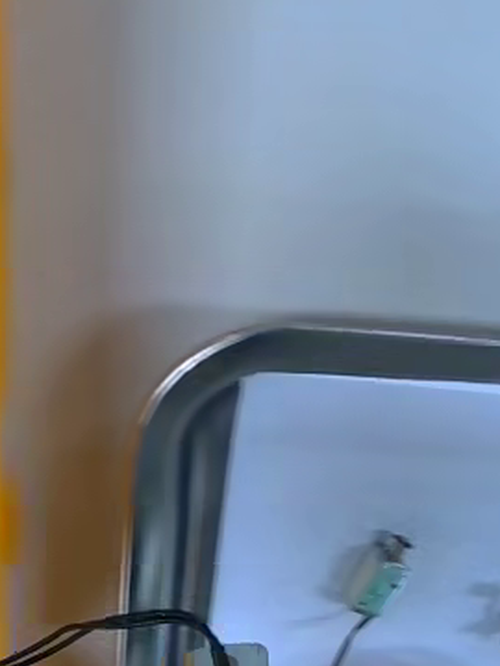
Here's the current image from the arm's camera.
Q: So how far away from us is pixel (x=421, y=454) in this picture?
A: Close to 22.3 centimeters.
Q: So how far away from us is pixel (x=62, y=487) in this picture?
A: Close to 21.4 centimeters.
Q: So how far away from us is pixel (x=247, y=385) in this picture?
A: Close to 20.7 centimeters.
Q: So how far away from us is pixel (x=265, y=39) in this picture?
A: Close to 18.6 centimeters.
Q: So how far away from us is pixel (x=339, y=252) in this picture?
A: Close to 20.4 centimeters.
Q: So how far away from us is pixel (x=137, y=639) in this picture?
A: Close to 20.4 centimeters.
